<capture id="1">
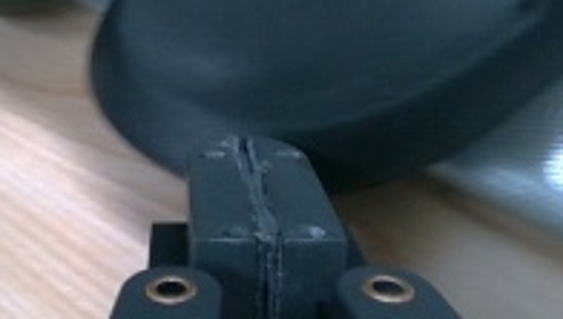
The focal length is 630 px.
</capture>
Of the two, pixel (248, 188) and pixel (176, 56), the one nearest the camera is pixel (248, 188).
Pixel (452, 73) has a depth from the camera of 11 centimeters.
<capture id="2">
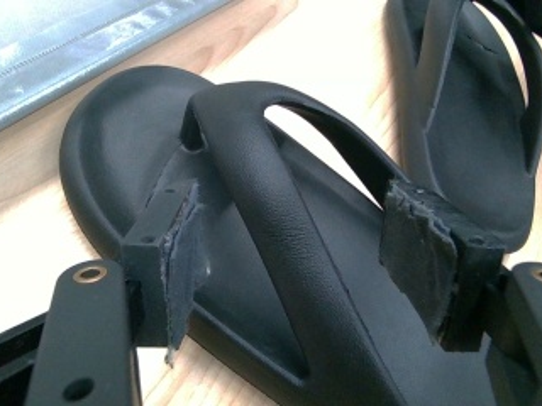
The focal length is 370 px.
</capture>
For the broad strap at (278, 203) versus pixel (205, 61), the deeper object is pixel (205, 61).
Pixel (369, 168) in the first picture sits 11 centimeters from the camera.
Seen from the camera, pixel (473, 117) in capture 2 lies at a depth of 28 centimeters.
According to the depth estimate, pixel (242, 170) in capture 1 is 9 centimeters from the camera.
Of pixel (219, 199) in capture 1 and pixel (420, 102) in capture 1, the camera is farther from pixel (420, 102) in capture 1.
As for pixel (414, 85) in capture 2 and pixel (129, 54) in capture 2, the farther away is pixel (414, 85) in capture 2.
